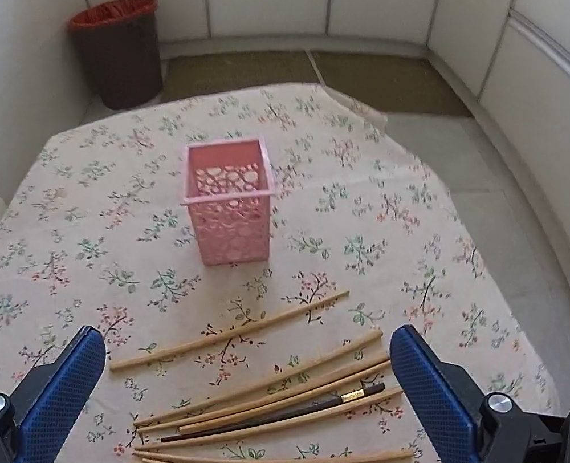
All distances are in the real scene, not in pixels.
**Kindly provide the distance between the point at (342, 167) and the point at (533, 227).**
66.2 cm

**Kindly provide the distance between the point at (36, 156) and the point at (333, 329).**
79.2 cm

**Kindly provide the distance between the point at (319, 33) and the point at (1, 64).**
99.5 cm

